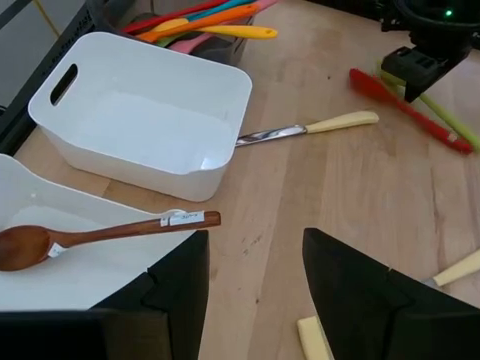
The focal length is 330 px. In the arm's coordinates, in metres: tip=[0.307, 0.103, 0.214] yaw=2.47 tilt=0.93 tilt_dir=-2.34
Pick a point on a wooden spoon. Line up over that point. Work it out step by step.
Wooden spoon: at (91, 238)
Where the gripper would land: (205, 334)
Offset right in the image ≈ -0.103 m
Offset up in the image ≈ 0.067 m
Image right, in the arm's axes = (cos(yaw), sin(yaw)) = (cos(2.47), sin(2.47)) = (-0.783, 0.622)
Image up, in the arm's axes = (-sin(yaw), cos(yaw)) = (-0.622, -0.783)
Move = offset right · image right + offset up · image up = -0.103 · (-0.783, 0.622) + 0.067 · (-0.622, -0.783) = (0.039, -0.117) m
New position = tip + move = (0.307, 0.103) + (0.039, -0.117) = (0.346, -0.014) m
Length of the move = √(0.039² + (-0.117)²) = 0.123 m
Already lined up (within 0.02 m)? 0.123 ≥ 0.02, so no
